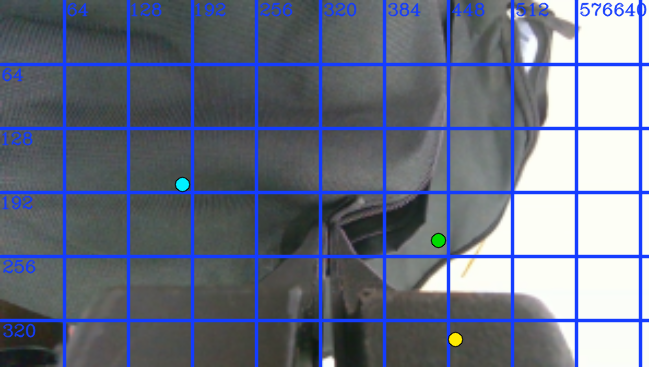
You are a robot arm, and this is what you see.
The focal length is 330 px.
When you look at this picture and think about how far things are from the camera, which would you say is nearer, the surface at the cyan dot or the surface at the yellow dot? The surface at the yellow dot
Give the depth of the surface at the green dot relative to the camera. 31.2 centimeters
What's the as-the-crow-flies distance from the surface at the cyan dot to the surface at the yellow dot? 11.3 centimeters
